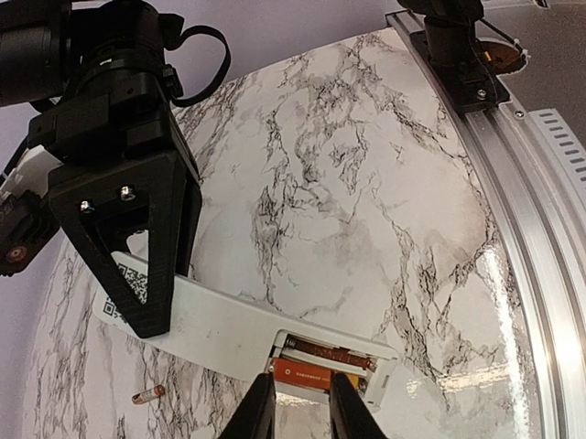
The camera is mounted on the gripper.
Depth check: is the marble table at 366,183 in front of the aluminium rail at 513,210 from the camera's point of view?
nope
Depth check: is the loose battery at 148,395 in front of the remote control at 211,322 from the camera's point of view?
nope
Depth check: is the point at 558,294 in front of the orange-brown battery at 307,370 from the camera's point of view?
nope
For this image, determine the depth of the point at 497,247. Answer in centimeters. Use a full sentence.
The z-distance from the camera to the point at 497,247 is 20.8cm.
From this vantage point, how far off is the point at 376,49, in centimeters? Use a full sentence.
From the lens, the point at 376,49 is about 40.7cm away.
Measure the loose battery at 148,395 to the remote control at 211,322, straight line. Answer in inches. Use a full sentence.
A straight line from the loose battery at 148,395 to the remote control at 211,322 would be 8.2in long.
